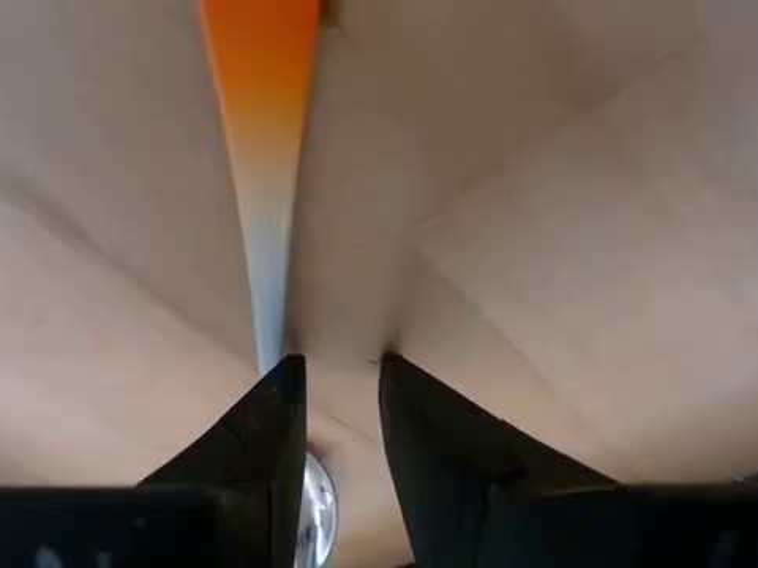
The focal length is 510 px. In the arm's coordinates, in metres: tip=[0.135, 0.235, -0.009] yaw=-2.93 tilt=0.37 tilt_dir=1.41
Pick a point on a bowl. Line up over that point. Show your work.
Bowl: at (313, 504)
Spot straight below the gripper: (353, 378)
Error right in the picture ≈ -0.006 m
Error up in the picture ≈ -0.028 m
Picture right, in the arm's axes = (cos(yaw), sin(yaw)) = (cos(-2.93), sin(-2.93)) = (-0.978, -0.210)
Picture up, in the arm's axes = (-sin(yaw), cos(yaw)) = (0.210, -0.978)
Move = error right × picture right + error up × picture up = -0.006 × (-0.978, -0.210) + (-0.028) × (0.210, -0.978) = (0.000, 0.029) m
New position = tip + move = (0.135, 0.235) + (0.000, 0.029) = (0.135, 0.264) m
Distance to move = √(0.000² + 0.029²) = 0.029 m
Already lined up (within 0.02 m)? 0.029 ≥ 0.02, so no
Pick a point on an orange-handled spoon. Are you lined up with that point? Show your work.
Orange-handled spoon: at (262, 190)
Spot straight below the gripper: (353, 378)
Error right in the picture ≈ -0.014 m
Error up in the picture ≈ 0.051 m
Picture right, in the arm's axes = (cos(yaw), sin(yaw)) = (cos(-2.93), sin(-2.93)) = (-0.978, -0.210)
Picture up, in the arm's axes = (-sin(yaw), cos(yaw)) = (0.210, -0.978)
Move = error right × picture right + error up × picture up = -0.014 × (-0.978, -0.210) + 0.051 × (0.210, -0.978) = (0.024, -0.047) m
New position = tip + move = (0.135, 0.235) + (0.024, -0.047) = (0.159, 0.188) m
Distance to move = √(0.024² + (-0.047)²) = 0.053 m
Lined up (within 0.02 m)? 0.053 ≥ 0.02, so no
